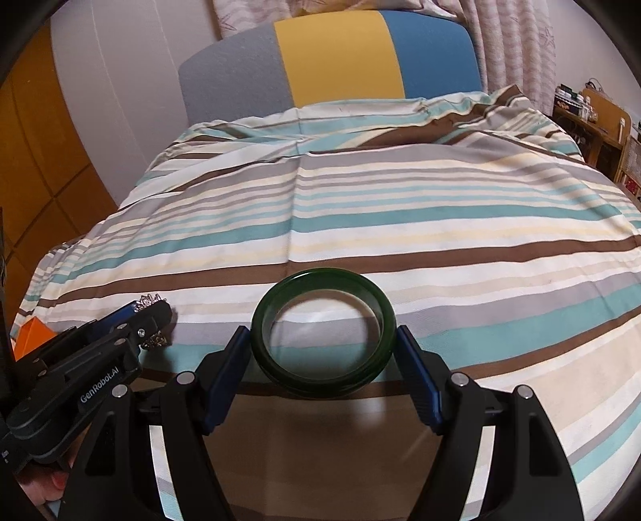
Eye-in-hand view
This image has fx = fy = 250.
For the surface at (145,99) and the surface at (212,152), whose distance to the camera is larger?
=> the surface at (145,99)
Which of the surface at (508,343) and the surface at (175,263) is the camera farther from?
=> the surface at (175,263)
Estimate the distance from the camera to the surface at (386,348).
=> 4.0 inches
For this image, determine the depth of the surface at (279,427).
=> 4.2 inches
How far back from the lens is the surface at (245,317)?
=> 6.2 inches
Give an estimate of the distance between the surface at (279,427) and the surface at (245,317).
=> 3.0 inches
